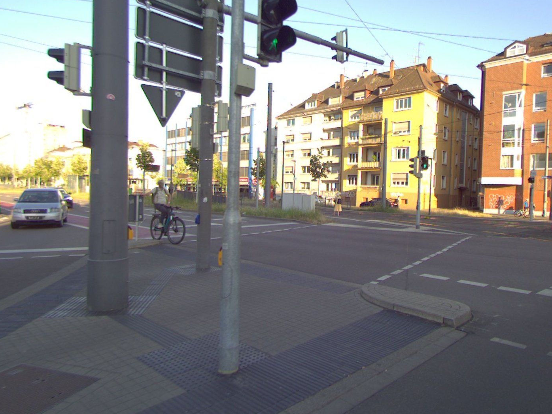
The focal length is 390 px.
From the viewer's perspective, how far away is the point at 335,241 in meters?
12.2

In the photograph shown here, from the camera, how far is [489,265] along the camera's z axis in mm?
8356

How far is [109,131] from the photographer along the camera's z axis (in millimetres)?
5081

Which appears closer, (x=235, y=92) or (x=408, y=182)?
(x=235, y=92)

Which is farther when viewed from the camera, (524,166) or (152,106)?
(524,166)

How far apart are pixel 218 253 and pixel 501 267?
20.9 feet

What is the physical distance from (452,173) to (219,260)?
53.3m

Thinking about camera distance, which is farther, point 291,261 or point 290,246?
point 290,246

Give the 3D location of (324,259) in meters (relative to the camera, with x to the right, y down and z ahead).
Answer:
(1.12, 1.14, 8.91)

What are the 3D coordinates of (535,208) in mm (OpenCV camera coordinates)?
(26155, 179, 37929)

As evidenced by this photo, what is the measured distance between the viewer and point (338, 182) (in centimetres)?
6378

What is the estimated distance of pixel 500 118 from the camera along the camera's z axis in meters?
42.4

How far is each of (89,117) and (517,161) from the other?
46341 mm

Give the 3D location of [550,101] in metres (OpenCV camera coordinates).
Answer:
(29.08, -10.80, 39.66)

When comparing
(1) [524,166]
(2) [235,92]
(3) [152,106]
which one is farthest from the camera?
(1) [524,166]

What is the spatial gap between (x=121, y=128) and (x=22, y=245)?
7.94 meters

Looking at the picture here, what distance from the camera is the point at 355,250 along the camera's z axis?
10.4m

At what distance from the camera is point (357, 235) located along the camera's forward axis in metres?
13.8

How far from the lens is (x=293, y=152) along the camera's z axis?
231 feet

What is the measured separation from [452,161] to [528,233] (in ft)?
140

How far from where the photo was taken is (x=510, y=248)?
10.8 meters

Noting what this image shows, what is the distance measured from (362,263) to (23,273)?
21.4ft

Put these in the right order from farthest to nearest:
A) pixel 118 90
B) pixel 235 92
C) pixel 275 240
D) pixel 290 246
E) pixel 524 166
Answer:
pixel 524 166
pixel 275 240
pixel 290 246
pixel 118 90
pixel 235 92
